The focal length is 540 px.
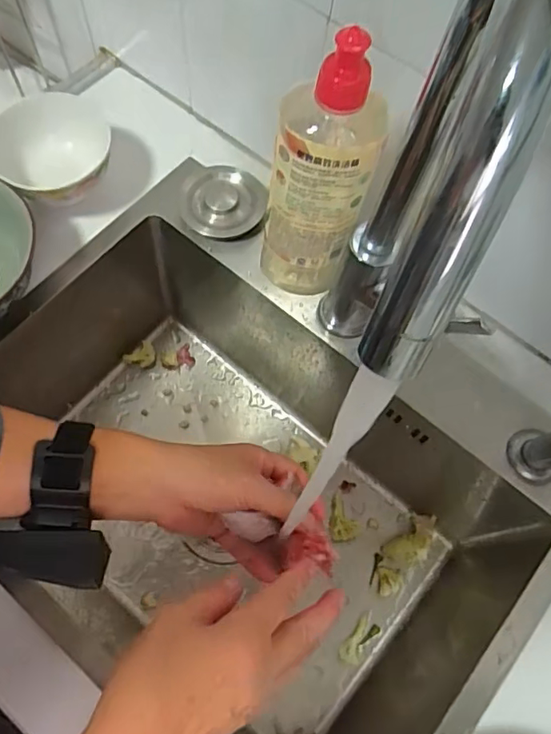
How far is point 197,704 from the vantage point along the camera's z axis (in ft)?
0.807

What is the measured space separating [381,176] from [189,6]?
1.020 feet

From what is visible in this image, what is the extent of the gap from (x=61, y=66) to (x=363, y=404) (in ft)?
2.291

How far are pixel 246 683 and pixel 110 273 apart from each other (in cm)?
52.1

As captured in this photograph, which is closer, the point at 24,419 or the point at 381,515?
the point at 24,419

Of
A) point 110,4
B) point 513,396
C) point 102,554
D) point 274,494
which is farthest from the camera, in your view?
point 110,4

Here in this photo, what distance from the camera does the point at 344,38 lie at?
0.303 metres

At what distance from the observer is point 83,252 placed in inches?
19.63

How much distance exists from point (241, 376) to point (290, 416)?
8.0 cm

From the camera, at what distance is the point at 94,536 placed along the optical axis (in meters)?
0.322

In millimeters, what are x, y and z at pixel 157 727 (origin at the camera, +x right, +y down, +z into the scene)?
(-55, 166, 238)

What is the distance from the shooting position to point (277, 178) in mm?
395

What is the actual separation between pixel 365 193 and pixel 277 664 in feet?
1.029

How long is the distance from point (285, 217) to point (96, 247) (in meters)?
0.197

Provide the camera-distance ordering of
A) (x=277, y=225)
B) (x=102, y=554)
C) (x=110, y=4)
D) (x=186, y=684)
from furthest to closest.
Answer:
1. (x=110, y=4)
2. (x=277, y=225)
3. (x=102, y=554)
4. (x=186, y=684)

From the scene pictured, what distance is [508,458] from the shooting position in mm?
467

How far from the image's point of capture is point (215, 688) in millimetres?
253

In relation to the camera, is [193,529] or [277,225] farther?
[277,225]

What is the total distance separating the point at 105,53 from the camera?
1.950 ft

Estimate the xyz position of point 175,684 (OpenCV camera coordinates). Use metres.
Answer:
(-0.048, 0.152, 0.248)

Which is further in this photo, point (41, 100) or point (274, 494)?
point (41, 100)

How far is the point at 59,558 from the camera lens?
31.5 centimetres

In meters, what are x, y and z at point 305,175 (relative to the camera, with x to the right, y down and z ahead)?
(0.018, -0.127, 0.368)
